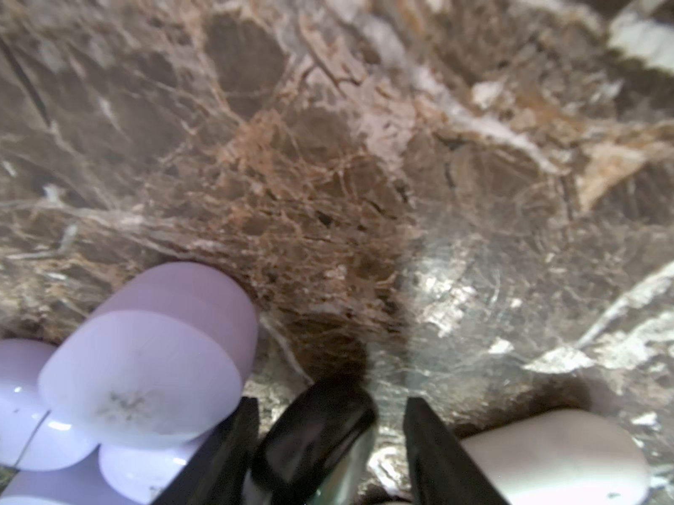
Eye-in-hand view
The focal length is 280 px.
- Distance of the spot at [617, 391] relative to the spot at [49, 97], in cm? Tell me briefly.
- The distance separating the spot at [49, 97] and the spot at [617, 391] is roughly 18.3 cm.
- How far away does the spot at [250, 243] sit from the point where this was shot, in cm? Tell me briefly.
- The spot at [250, 243] lies at roughly 7.6 cm from the camera.
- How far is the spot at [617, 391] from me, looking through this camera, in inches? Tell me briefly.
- Looking through the camera, the spot at [617, 391] is about 4.0 in away.
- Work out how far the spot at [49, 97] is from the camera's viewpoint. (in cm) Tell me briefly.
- The spot at [49, 97] lies at roughly 6.0 cm from the camera.
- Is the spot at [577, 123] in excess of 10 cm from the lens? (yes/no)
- No.
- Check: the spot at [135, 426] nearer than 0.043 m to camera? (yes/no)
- No.
